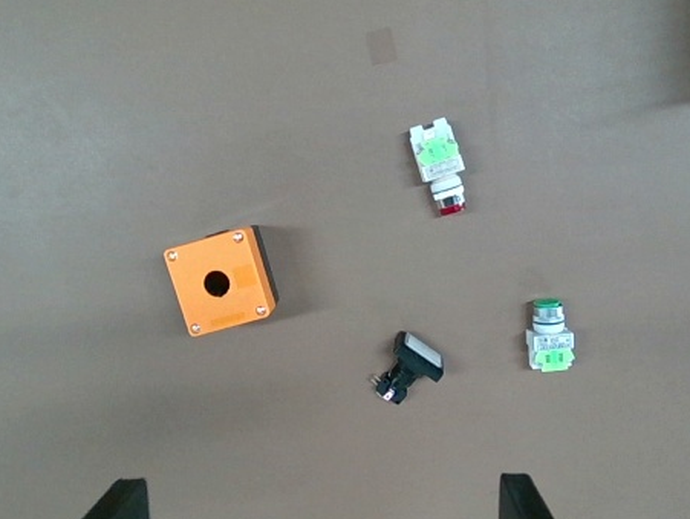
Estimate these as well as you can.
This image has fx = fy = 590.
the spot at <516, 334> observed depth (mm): 561
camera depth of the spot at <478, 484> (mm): 581
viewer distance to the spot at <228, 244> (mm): 494
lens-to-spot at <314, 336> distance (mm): 566
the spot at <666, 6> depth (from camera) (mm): 519
